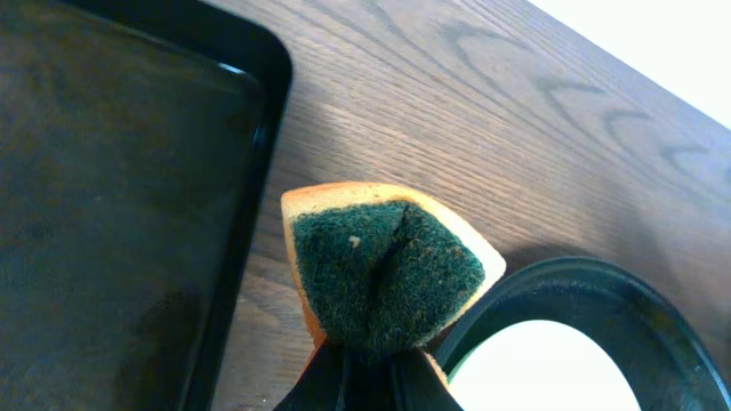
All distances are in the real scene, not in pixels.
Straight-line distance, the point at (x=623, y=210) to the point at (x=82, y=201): 16.7 in.
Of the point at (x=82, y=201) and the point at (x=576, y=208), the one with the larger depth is the point at (x=576, y=208).
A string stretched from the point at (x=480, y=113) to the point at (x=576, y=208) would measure 4.8 in.
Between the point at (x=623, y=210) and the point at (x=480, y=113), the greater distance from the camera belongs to the point at (x=623, y=210).
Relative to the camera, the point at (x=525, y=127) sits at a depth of 12.9 in.
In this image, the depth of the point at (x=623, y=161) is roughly 15.0 in.
